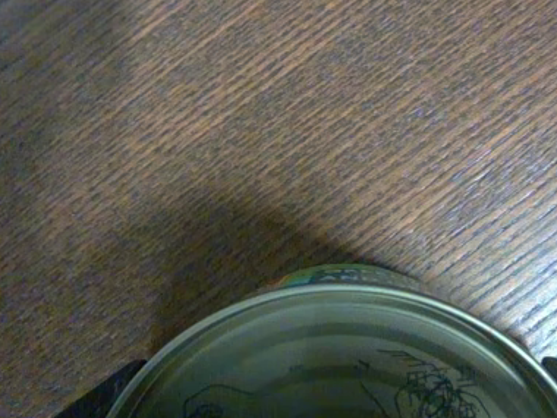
**For my depth test, please say which of the small round tin can seen at (351, 389) and the spot at (189, 214) is the farther object.**
the spot at (189, 214)

**If I'm looking through this camera, how far away is the spot at (183, 35) in centimetres?**
10.5 cm

**I want to know how far the spot at (235, 288) is from the camera. Answer in centimetres.**
10.3 cm

**please estimate depth for the spot at (273, 103)
Answer in centimetres.**
10.2 cm

**depth of the spot at (299, 239)
Answer in centimetres.**
10.1 cm

